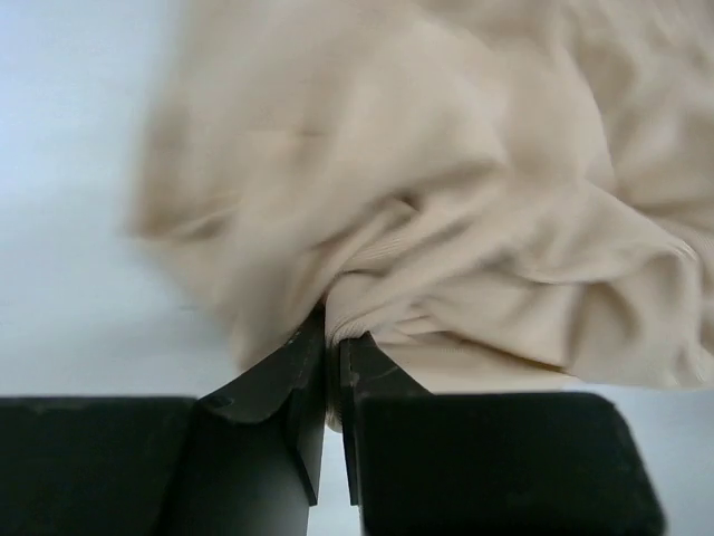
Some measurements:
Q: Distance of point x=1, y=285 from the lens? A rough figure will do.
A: approx. 0.20 m
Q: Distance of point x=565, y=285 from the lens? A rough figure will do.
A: approx. 0.20 m
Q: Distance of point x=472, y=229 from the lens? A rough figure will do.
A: approx. 0.18 m
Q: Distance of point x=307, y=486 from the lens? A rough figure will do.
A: approx. 0.09 m
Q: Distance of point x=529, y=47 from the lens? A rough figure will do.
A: approx. 0.21 m
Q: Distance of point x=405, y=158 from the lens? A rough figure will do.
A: approx. 0.18 m
